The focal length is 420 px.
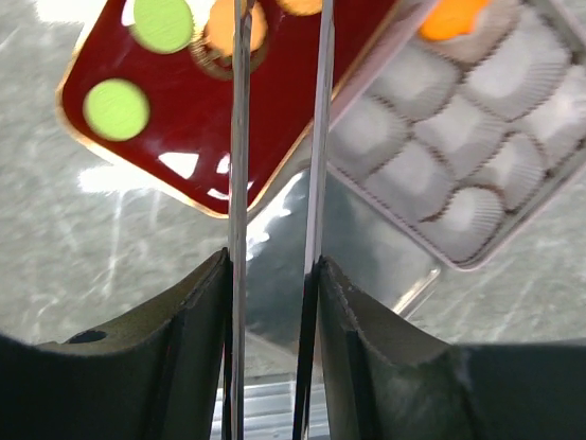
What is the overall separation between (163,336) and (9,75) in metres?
0.318

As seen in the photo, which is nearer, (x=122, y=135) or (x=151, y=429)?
(x=151, y=429)

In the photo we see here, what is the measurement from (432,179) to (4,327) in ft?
1.355

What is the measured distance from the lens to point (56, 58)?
29.9cm

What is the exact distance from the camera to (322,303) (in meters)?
0.123

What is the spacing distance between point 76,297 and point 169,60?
0.232 metres

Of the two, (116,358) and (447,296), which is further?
(447,296)

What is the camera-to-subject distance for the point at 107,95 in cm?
30.3

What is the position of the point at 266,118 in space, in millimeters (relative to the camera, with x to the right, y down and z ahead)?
(-21, -81, 330)

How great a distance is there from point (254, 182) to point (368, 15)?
155mm

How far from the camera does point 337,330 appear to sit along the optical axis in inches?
3.52

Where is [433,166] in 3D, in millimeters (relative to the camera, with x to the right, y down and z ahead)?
(115, -43, 338)

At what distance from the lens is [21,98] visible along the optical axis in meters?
0.307

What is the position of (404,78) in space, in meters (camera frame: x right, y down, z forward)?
(0.086, -0.108, 0.316)

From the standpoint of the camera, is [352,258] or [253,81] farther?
[352,258]

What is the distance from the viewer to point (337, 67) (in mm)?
315

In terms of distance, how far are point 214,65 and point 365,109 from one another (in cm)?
11.9

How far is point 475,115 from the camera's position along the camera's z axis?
0.325 meters

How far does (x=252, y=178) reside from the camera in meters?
0.345

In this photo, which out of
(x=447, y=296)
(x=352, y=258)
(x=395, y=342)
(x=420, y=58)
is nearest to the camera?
(x=395, y=342)

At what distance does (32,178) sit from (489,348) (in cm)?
37.8

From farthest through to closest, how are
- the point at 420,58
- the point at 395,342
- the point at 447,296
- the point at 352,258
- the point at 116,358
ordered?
the point at 447,296, the point at 352,258, the point at 420,58, the point at 395,342, the point at 116,358

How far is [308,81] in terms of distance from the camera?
1.054 feet
